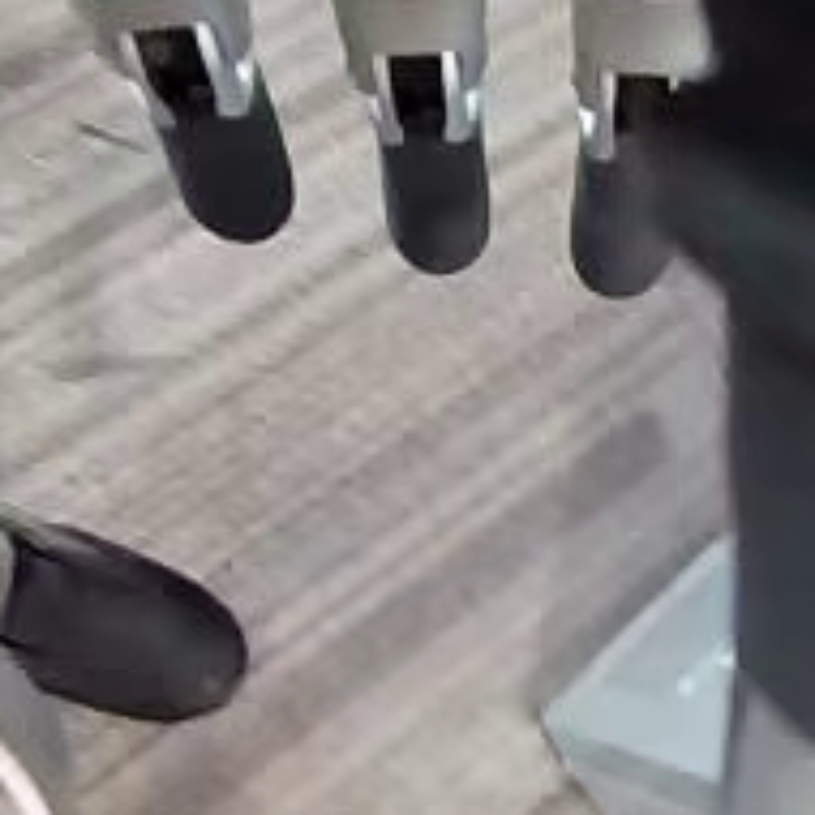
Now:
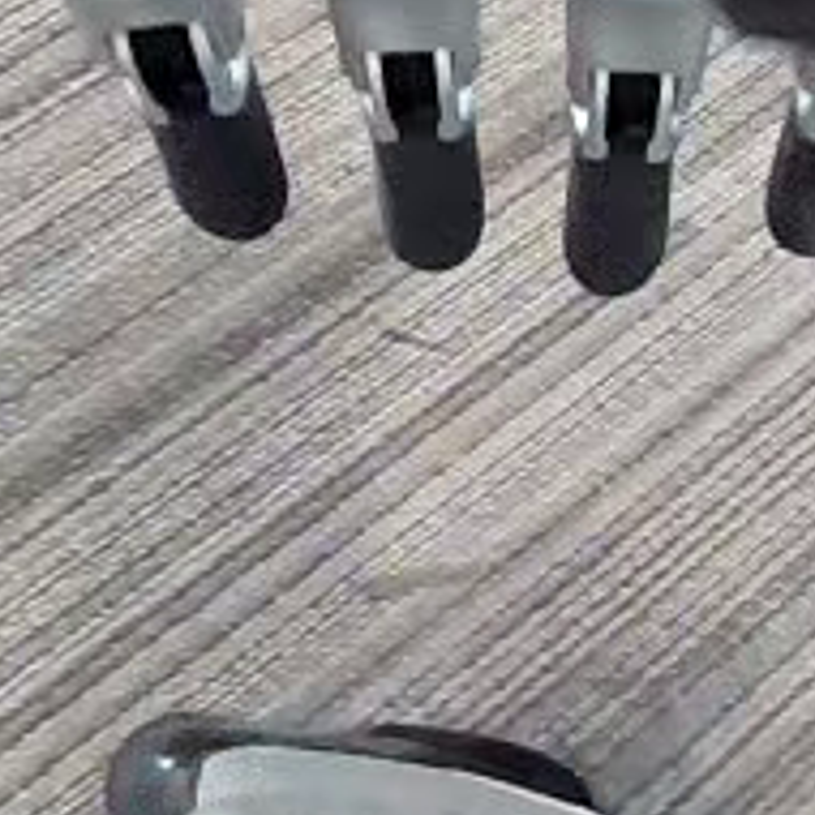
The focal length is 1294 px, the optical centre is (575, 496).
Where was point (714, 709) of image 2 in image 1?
[393, 514]
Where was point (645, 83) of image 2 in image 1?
on the gripper
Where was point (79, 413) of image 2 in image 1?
out of view
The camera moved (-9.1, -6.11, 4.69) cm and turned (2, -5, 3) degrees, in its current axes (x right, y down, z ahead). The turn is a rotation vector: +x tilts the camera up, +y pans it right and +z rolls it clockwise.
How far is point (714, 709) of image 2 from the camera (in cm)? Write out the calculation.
Match in image 1: (393, 514)
Lens distortion: small
Without the rotation = (393, 514) rotated by (-2, 5, -3) degrees = (509, 565)
Parallax in x = 509 - 714 = -205 px
Pixels from centre = 509 - 575 = -66 px
Depth = (focal length · move right - pixels from centre · move ahead) / parallax = (1294 · (-9.1) - (-66) · 4.69) / (-205) = (-11775.4 - (-309.54)) / (-205) = -11465.86 / (-205) = 55.9 cm
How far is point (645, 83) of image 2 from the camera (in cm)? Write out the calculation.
Match in image 1: it moves with the camera, so can't triangulate
Depth ≈ 17.0 cm
